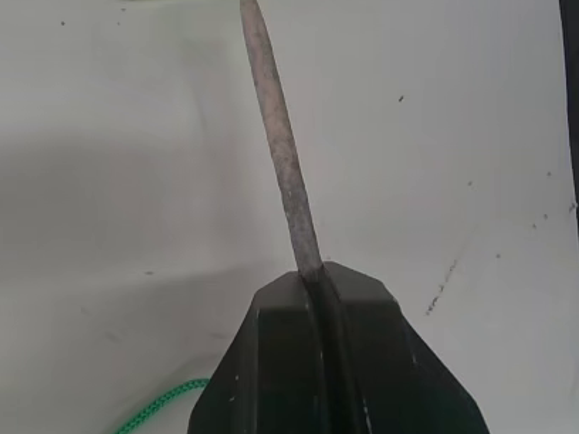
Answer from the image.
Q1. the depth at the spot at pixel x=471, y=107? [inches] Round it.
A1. Depth: 6 in.

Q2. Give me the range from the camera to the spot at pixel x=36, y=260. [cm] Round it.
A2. The spot at pixel x=36, y=260 sits about 11 cm away.

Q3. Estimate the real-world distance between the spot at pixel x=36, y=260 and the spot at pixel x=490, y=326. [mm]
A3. Just about 116 mm.

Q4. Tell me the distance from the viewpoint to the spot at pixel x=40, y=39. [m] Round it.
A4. I'd estimate 0.12 m.

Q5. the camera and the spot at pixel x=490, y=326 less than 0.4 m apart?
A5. yes

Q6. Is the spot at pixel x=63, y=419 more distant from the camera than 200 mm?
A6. no

